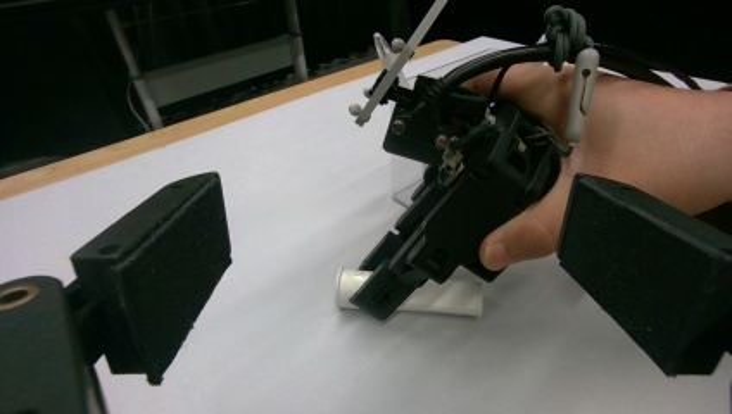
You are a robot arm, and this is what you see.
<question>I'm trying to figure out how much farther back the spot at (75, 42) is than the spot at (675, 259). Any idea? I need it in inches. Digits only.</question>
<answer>53</answer>
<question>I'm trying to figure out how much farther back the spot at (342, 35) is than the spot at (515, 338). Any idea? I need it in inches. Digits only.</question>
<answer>94</answer>
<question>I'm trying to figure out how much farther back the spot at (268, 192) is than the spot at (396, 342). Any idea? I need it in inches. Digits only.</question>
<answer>5</answer>
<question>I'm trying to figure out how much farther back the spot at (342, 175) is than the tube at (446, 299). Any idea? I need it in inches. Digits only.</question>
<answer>6</answer>
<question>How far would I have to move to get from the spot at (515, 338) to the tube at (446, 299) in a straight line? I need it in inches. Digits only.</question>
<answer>2</answer>
